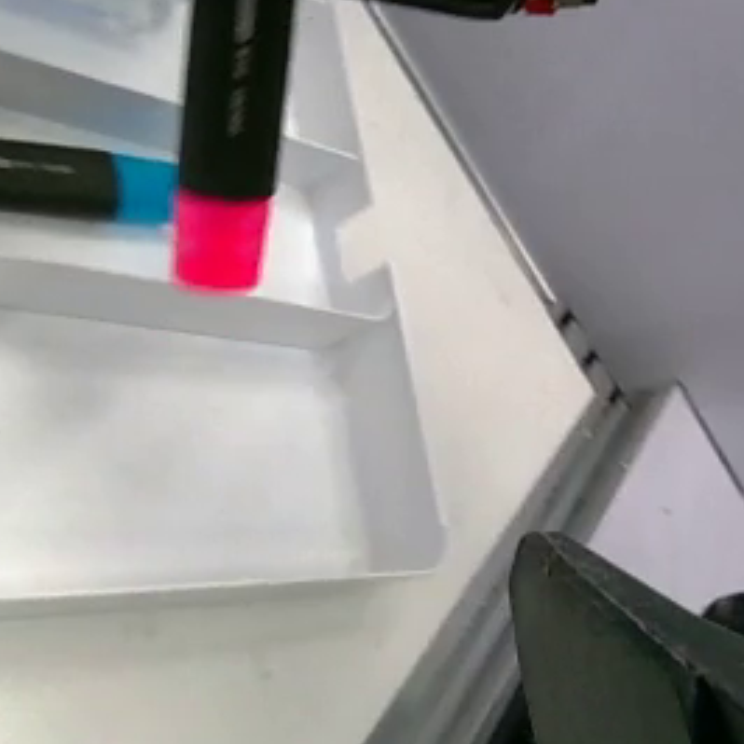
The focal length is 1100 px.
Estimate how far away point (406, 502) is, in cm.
45.3
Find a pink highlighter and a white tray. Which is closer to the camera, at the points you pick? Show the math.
Pink highlighter: pixel (241, 29), depth ≈ 25.6 cm
White tray: pixel (79, 432), depth ≈ 38.7 cm
Compare the depths: 25.6 < 38.7
Closer to the camera: pink highlighter
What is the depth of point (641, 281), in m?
0.669
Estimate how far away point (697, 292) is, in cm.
65.7
